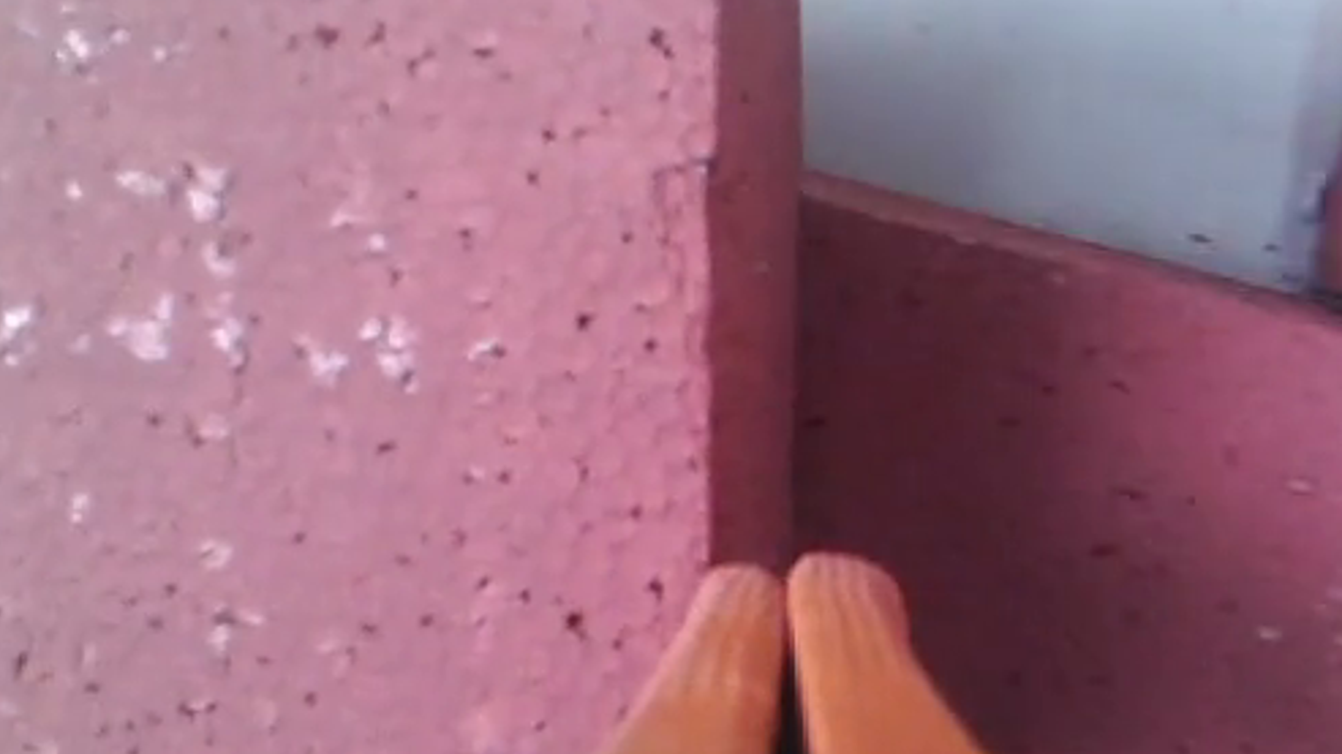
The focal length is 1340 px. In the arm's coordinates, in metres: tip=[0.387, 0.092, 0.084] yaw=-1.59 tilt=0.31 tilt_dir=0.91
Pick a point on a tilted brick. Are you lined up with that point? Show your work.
Tilted brick: at (341, 254)
Going straight down, the gripper lands at: (892, 490)
Gap right in the picture: about -0.046 m
Gap up in the picture: about 0.034 m
Picture right, in the arm's axes = (cos(yaw), sin(yaw)) = (cos(-1.59), sin(-1.59)) = (-0.019, -1.000)
Picture up, in the arm's axes = (-sin(yaw), cos(yaw)) = (1.000, -0.019)
Move = gap right * picture right + gap up * picture up = -0.046 * (-0.019, -1.000) + 0.034 * (1.000, -0.019) = (0.035, 0.045) m
Goal = tip + move = (0.387, 0.092) + (0.035, 0.045) = (0.422, 0.137) m
Distance to move = sqrt(0.035^2 + 0.045^2) = 0.057 m
Lined up (within 0.02 m)? 0.057 >= 0.02, so no
